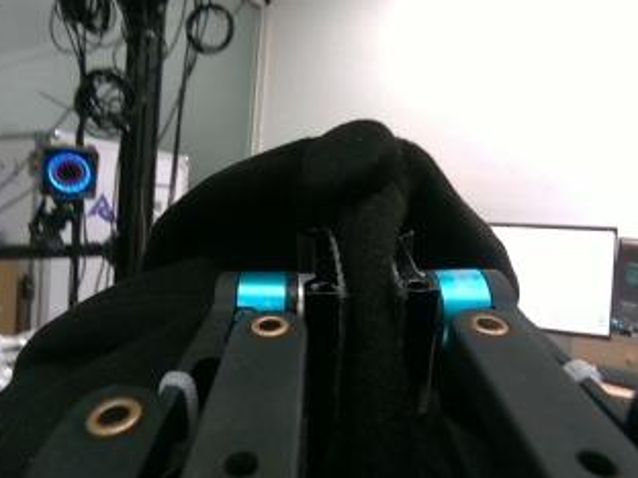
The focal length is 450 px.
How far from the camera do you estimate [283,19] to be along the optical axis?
3.728 m

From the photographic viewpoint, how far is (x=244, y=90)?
373.9 cm

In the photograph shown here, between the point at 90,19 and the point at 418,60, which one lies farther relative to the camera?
the point at 418,60

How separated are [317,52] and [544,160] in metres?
1.900

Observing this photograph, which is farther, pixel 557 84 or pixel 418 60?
pixel 418 60

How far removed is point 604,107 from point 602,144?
0.676ft

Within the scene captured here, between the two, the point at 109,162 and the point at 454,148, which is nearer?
the point at 109,162

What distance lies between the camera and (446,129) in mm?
3021

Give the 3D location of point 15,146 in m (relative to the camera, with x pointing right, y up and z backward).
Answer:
(-1.362, 0.417, -1.929)

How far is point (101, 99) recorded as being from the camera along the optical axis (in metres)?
1.172

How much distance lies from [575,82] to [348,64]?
154.9 centimetres

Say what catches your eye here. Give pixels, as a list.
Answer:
- black fabric [362, 199]

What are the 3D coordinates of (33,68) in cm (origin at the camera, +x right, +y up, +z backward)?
(-152.7, 91.4, -230.6)

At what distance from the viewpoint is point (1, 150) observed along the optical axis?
6.450 ft

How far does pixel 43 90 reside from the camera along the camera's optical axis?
92.67 inches

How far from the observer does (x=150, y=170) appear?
4.307 feet

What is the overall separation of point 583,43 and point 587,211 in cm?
96.0

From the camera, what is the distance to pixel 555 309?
59.23 inches
